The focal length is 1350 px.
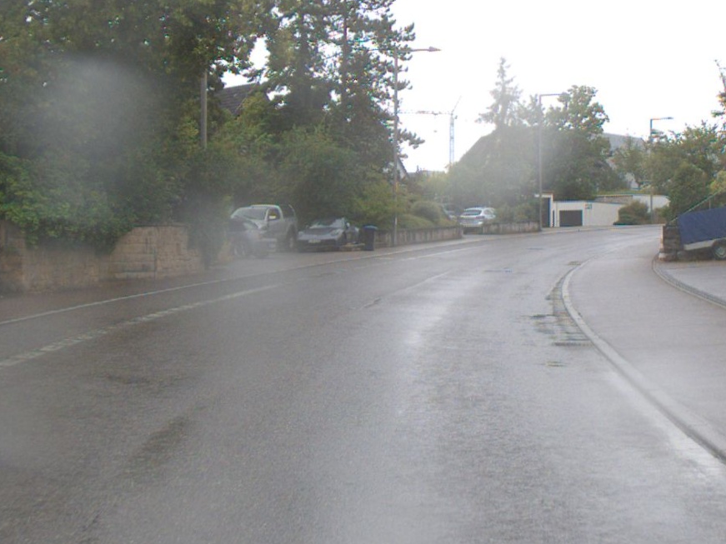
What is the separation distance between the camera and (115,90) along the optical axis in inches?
1063

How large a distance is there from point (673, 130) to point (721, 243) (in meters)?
7.11

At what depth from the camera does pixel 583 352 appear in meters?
15.4

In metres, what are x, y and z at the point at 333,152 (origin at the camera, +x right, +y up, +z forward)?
(-1.23, 4.82, 57.03)

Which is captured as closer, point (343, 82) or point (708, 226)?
point (708, 226)

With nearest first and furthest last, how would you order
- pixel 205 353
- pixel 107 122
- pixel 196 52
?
1. pixel 205 353
2. pixel 107 122
3. pixel 196 52

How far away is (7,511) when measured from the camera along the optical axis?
6.89m

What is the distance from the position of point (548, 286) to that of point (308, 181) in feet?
93.9

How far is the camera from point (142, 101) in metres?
28.4

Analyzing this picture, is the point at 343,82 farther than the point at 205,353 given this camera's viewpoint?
Yes

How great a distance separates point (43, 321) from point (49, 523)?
1183cm

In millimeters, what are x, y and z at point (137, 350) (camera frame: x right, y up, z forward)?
(-2461, -811, 14757)

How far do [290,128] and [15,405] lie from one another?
2009 inches

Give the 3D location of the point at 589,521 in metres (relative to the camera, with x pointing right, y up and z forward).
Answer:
(1.13, -1.19, 6.78)

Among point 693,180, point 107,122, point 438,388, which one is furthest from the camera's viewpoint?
point 693,180

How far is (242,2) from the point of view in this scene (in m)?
25.3

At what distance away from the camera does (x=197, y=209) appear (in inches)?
1283

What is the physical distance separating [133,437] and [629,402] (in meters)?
4.39

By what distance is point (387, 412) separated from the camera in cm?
1053

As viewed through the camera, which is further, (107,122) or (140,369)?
(107,122)

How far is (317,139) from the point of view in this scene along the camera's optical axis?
5672 cm

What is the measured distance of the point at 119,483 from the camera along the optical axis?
7.66 meters

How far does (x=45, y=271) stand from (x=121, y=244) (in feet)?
11.3
